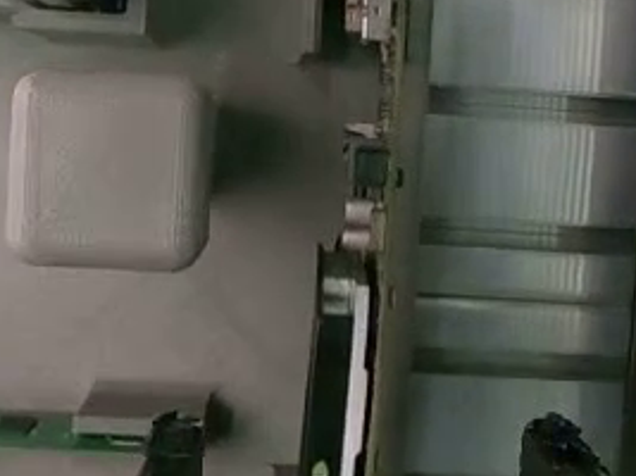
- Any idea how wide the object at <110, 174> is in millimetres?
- 29 mm
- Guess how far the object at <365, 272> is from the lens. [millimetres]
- 208 mm
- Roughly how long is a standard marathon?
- A standard marathon is about 42.2 kilometres long.
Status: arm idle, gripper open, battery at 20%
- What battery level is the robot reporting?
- The robot is reporting a battery level of 20%.
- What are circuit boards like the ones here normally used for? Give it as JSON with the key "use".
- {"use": "holding and connecting electronic components"}
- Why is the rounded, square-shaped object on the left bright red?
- It isn't red; it's a pale whitish grey.
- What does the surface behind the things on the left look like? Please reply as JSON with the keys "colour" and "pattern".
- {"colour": "grey", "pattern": "plain"}
